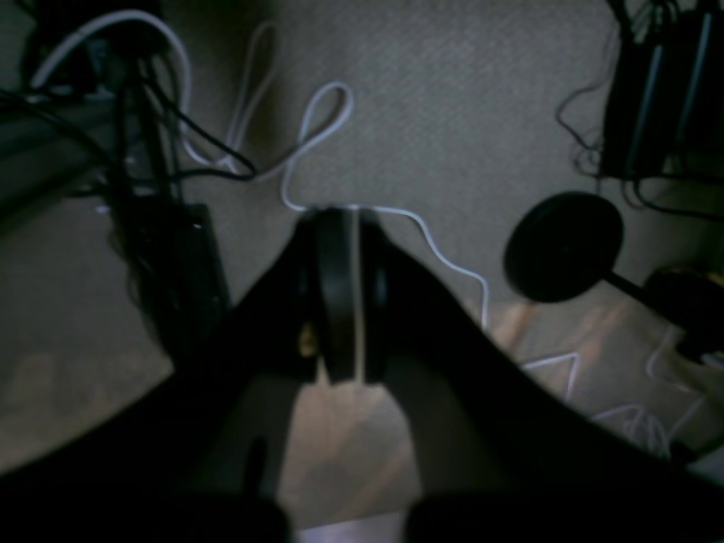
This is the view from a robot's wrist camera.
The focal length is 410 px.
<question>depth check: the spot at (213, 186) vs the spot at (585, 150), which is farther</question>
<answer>the spot at (585, 150)</answer>
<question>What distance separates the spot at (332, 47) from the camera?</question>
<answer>7 inches</answer>
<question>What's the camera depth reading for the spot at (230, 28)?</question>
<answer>7 inches</answer>
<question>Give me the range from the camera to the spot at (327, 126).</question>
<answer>8 inches</answer>
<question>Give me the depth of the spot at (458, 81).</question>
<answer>8 inches</answer>
